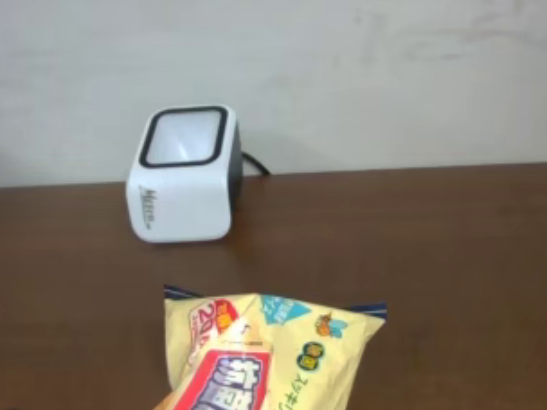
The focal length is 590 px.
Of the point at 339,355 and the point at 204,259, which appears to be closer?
the point at 339,355

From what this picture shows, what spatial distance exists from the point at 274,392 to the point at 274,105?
0.375 m

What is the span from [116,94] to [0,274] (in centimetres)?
21.7

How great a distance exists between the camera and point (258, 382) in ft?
0.943

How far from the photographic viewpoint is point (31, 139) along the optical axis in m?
0.665

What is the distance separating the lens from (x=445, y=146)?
23.45 inches

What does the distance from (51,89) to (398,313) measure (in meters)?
0.442

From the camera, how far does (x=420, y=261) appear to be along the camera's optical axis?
0.451 meters

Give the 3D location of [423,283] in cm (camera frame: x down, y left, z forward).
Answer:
(5.8, -11.2, 42.5)

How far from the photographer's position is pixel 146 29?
1.922 ft

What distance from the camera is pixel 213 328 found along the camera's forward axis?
0.320 metres

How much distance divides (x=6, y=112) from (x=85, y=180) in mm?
107

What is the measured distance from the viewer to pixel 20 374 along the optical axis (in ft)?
1.278

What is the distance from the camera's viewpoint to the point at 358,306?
408mm

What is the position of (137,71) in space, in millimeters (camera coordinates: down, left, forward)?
(-135, 135, 608)

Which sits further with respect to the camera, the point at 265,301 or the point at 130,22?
the point at 130,22

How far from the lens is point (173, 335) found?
1.138 feet

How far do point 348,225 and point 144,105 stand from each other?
0.258 m

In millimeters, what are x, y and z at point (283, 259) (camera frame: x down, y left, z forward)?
(45, -9, 479)

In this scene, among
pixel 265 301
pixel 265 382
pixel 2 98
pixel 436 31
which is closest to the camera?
pixel 265 382

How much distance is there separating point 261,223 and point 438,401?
0.858ft

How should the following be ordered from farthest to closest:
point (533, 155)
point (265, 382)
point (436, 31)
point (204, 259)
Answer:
point (533, 155) > point (436, 31) > point (204, 259) > point (265, 382)
